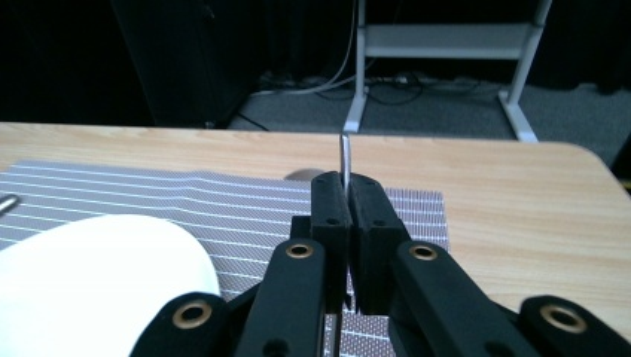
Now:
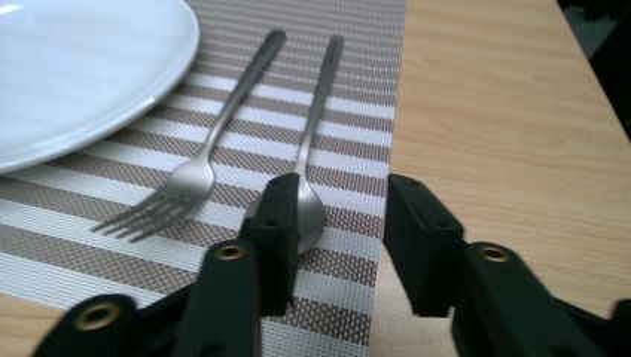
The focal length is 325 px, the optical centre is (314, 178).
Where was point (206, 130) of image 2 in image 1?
out of view
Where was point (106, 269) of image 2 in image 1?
out of view
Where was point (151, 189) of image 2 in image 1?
out of view
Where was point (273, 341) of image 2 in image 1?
out of view
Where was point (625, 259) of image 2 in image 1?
out of view
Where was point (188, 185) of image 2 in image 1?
out of view
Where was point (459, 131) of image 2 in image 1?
out of view
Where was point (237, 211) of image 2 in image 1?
out of view
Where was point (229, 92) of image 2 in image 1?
out of view
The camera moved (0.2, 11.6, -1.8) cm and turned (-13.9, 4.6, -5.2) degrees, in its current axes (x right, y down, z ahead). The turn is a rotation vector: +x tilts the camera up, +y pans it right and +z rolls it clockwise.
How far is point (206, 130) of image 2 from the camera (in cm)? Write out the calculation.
In image 1: out of view, so can't triangulate
Depth ≈ 18.3 cm
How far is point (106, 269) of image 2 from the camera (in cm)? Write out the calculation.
In image 1: out of view, so can't triangulate
Depth ≈ 13.4 cm
